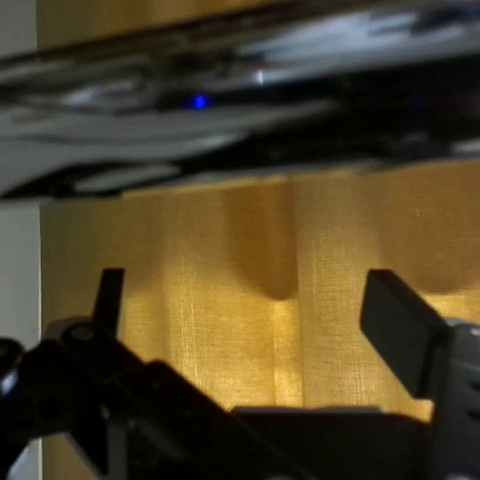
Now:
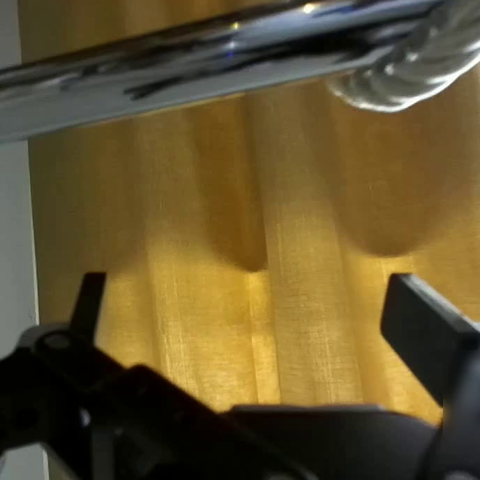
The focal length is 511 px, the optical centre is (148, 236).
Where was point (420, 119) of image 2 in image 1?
out of view
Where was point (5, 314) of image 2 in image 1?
[8, 324]
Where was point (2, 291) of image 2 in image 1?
[5, 299]
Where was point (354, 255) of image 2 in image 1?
hidden
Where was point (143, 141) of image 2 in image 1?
hidden
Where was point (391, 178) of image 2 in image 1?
[445, 206]
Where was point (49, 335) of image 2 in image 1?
on the gripper
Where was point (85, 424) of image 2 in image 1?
on the gripper
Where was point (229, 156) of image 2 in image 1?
hidden
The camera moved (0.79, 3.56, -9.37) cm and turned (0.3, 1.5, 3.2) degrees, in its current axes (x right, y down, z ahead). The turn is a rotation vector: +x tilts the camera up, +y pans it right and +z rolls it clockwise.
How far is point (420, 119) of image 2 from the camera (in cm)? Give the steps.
Match in image 1: out of view, so can't triangulate
Estimated depth: about 87.9 cm
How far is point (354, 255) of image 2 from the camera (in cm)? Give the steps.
Match in image 1: hidden, so can't triangulate
Estimated depth: about 87.8 cm
